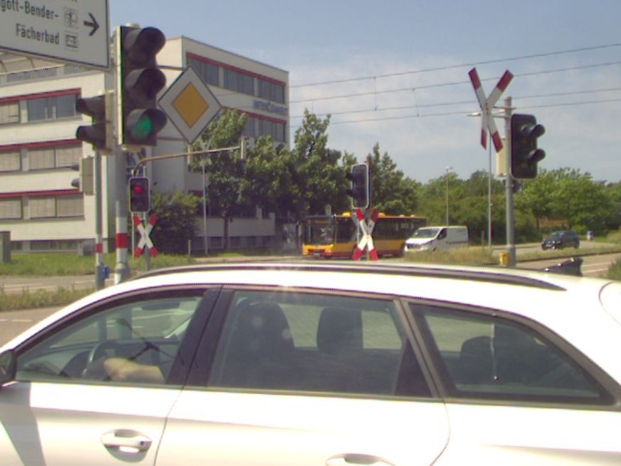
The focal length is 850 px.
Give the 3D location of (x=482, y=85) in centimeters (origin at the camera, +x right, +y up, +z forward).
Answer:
(258, 215, 1326)

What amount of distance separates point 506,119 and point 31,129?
48.4 m

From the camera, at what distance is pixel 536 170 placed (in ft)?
45.5

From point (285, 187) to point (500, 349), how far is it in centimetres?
5647

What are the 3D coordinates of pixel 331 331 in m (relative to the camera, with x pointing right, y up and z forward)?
(0.09, -0.41, 3.69)

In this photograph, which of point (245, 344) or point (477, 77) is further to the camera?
point (477, 77)

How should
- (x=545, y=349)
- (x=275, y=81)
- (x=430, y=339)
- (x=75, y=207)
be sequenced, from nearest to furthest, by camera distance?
(x=430, y=339) → (x=545, y=349) → (x=75, y=207) → (x=275, y=81)

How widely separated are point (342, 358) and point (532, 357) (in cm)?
150

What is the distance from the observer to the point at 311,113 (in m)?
67.8

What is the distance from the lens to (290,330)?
3.21 m

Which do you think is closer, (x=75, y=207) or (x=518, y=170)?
(x=518, y=170)

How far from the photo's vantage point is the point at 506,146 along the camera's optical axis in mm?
14049

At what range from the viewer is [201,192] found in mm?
59628

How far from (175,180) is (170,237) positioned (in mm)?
7445

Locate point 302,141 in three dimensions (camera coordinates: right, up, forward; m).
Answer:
(-0.77, 6.77, 65.41)

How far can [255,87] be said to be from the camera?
6983 centimetres

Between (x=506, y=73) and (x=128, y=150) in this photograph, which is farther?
(x=506, y=73)

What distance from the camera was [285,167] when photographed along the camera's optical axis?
65882mm

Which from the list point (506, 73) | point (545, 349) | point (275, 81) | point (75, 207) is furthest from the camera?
point (275, 81)

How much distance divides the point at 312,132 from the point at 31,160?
22.1 metres

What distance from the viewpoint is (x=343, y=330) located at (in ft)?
12.2

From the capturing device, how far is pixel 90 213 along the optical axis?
55.0 m

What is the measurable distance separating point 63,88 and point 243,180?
44.2ft
